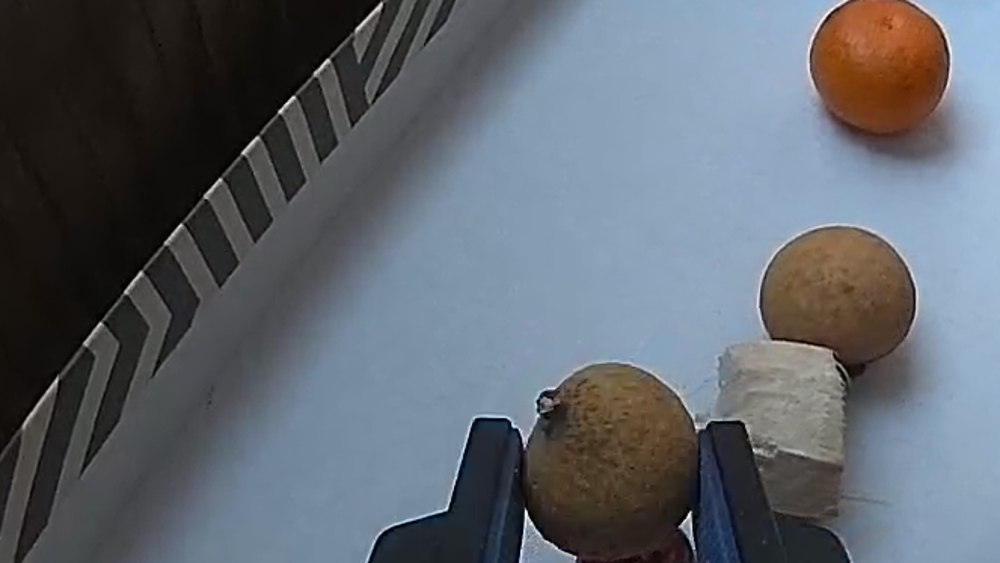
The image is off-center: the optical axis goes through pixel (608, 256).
From the gripper camera's point of view, where exactly is the round brown rough-skinned longan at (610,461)? Please answer with x, y, z in cm using the axes x right, y down, z forward.
(0.1, 2.7, 10.9)
